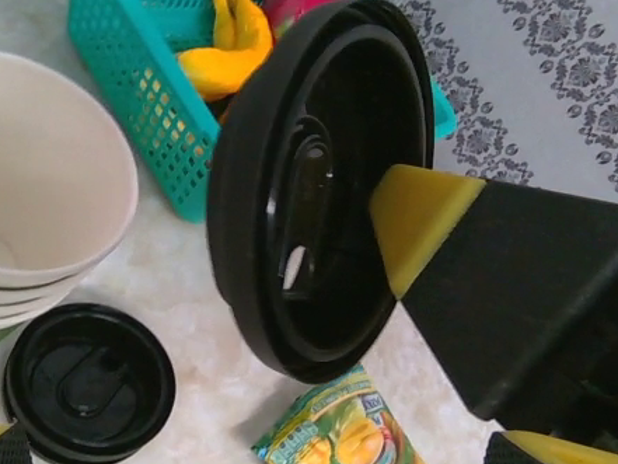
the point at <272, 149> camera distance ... 9.7 cm
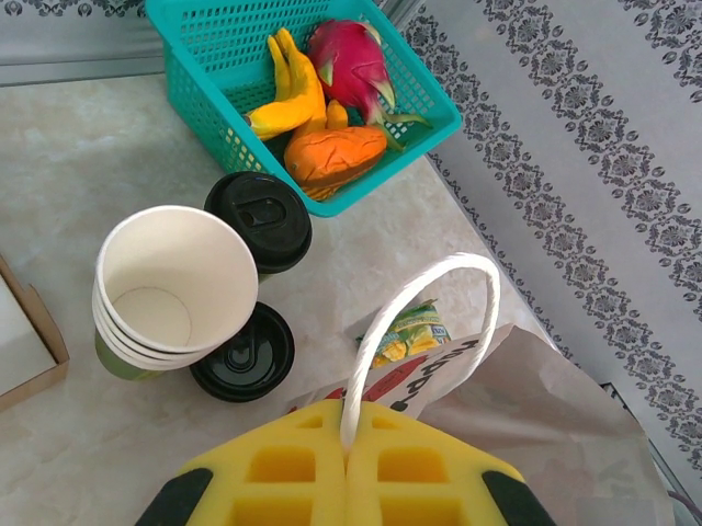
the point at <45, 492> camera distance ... 29.2 cm
